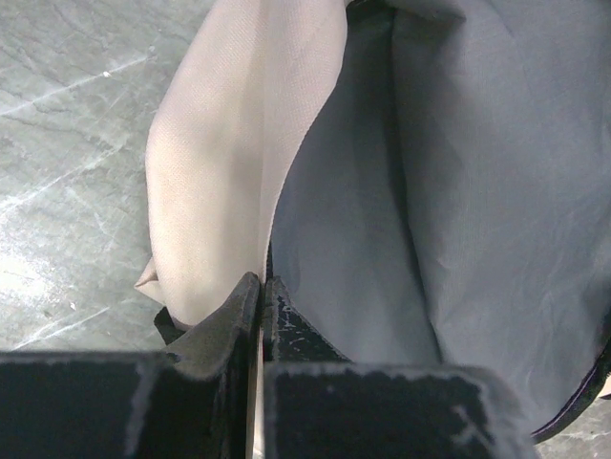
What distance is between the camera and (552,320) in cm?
24.8

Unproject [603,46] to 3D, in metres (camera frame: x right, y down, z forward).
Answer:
(0.123, -0.075, 0.176)

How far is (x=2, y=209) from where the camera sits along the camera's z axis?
187mm

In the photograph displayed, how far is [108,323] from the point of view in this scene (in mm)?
217

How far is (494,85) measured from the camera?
16.5cm

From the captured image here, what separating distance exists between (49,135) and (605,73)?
251 millimetres

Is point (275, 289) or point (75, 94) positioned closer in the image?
point (275, 289)

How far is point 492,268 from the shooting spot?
0.702 feet

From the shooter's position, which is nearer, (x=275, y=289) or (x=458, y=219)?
(x=275, y=289)

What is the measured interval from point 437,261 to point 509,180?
50mm

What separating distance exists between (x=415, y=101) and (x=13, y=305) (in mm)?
218

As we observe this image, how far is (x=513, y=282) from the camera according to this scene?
225 millimetres

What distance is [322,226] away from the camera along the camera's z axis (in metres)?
0.237

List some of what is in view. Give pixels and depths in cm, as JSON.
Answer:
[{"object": "bag", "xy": [213, 163], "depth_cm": 16.7}]

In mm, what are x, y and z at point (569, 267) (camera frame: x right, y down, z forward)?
(146, 21, 235)

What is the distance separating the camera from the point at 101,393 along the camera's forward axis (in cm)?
3.1

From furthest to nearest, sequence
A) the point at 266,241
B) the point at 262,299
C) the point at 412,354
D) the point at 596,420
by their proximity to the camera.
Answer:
the point at 596,420, the point at 412,354, the point at 266,241, the point at 262,299

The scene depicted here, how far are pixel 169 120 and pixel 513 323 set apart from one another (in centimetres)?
21.0
